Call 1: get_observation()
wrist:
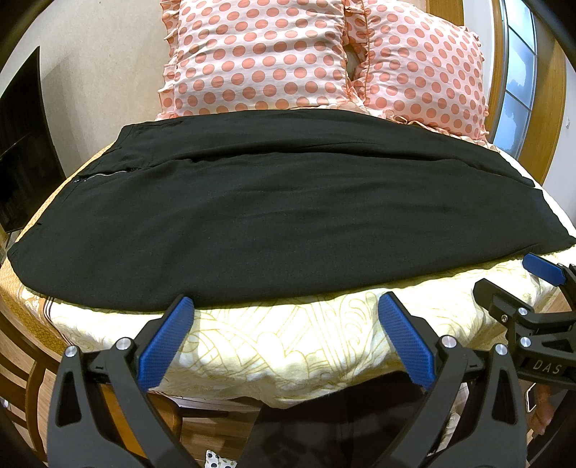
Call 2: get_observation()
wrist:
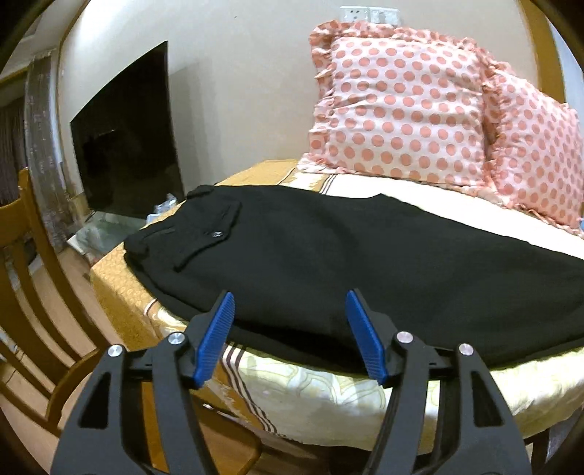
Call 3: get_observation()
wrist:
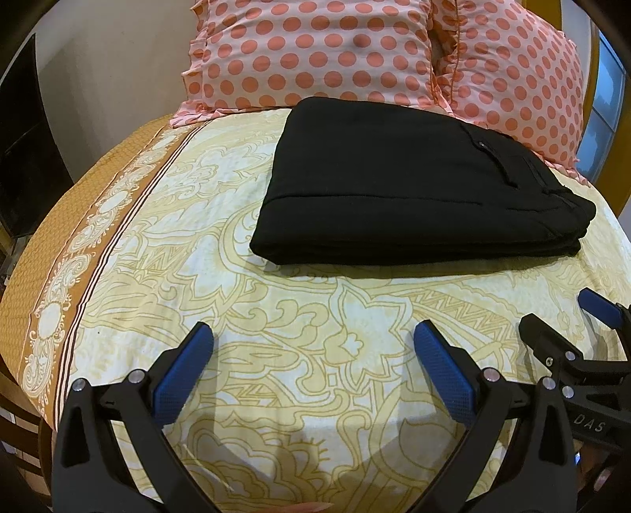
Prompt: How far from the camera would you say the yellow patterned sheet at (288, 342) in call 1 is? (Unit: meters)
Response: Roughly 0.101 m

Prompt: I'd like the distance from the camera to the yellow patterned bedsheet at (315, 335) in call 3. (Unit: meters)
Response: Roughly 0.109 m

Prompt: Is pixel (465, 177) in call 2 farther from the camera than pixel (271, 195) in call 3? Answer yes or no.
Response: Yes

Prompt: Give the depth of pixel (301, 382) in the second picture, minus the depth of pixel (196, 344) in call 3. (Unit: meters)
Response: 0.043 m

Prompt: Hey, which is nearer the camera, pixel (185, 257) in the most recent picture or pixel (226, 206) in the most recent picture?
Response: Pixel (185, 257) in the most recent picture

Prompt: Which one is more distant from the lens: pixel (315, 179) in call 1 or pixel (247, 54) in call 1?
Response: Pixel (247, 54) in call 1

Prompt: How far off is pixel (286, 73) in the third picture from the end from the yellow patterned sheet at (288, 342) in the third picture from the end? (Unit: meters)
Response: Roughly 0.492 m

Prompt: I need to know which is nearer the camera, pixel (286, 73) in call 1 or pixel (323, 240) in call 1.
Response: Pixel (323, 240) in call 1

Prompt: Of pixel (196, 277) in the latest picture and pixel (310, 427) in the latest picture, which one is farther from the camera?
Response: Pixel (196, 277) in the latest picture

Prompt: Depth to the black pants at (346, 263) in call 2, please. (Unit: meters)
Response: Roughly 0.212 m

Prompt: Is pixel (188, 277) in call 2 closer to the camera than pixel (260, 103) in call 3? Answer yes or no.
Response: Yes

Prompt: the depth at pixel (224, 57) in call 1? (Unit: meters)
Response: Roughly 0.359 m

